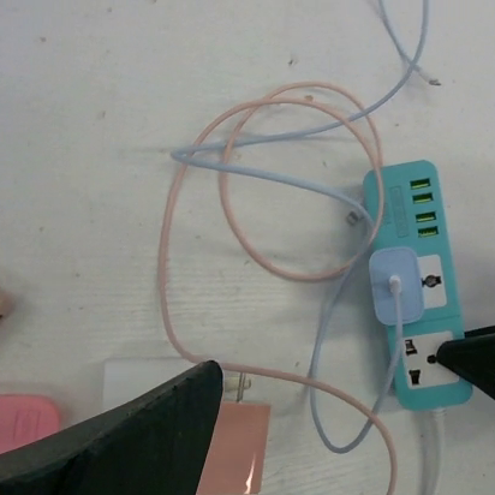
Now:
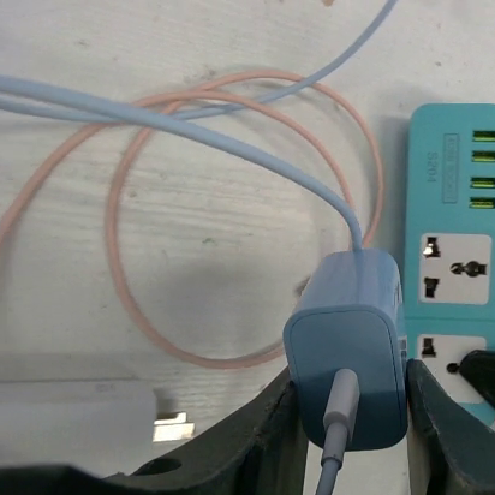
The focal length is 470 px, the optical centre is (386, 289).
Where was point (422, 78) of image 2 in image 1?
[385, 137]
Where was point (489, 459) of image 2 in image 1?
on the gripper
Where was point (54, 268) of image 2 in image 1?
[153, 287]
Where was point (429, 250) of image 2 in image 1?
moved
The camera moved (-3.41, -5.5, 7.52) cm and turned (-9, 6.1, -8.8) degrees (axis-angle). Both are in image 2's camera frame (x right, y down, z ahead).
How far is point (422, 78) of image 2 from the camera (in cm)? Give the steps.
In image 1: (385, 137)
Lens distortion: small
Without the rotation = (385, 137) rotated by (9, -6.1, 8.8) degrees = (364, 48)
Shift in x = 364 - 422 = -58 px
Pixels from centre = 364 - 386 = -22 px
Depth = (focal length * move right - pixels from centre * move ahead) / shift = (470 * (-3.41) - (-22) * 7.52) / (-58) = (-1602.7 - (-165.44)) / (-58) = -1437.26 / (-58) = 24.8 cm
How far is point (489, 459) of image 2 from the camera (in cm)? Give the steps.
In image 1: it moves with the camera, so can't triangulate
Depth ≈ 7.4 cm
